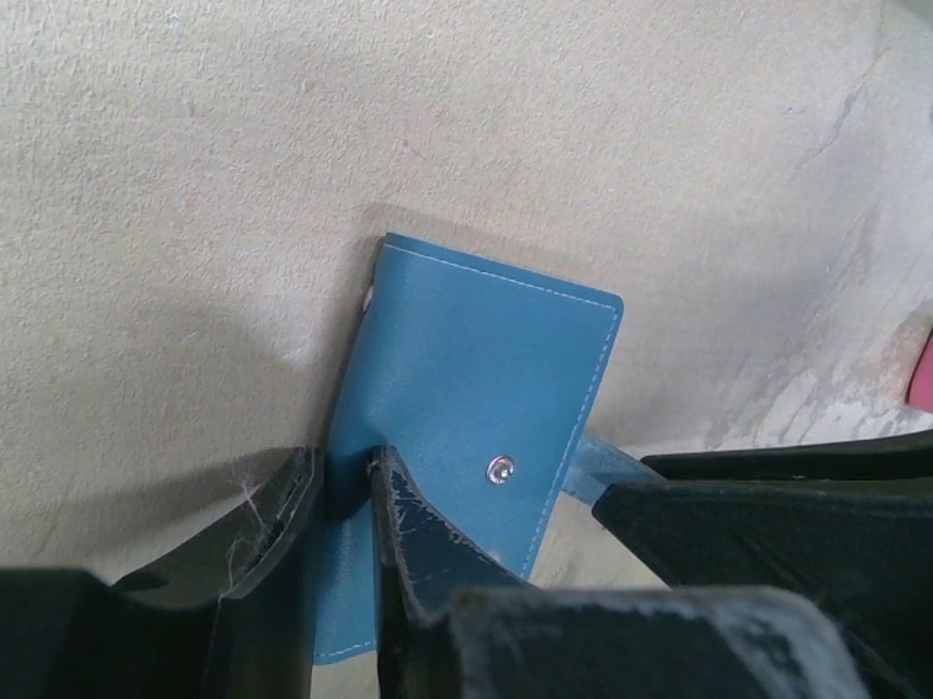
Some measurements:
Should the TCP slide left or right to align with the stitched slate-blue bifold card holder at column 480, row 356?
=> right
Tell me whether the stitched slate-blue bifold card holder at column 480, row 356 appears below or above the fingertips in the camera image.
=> above
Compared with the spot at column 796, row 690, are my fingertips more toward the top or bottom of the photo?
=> top
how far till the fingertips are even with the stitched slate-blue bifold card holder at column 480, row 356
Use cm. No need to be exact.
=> 2
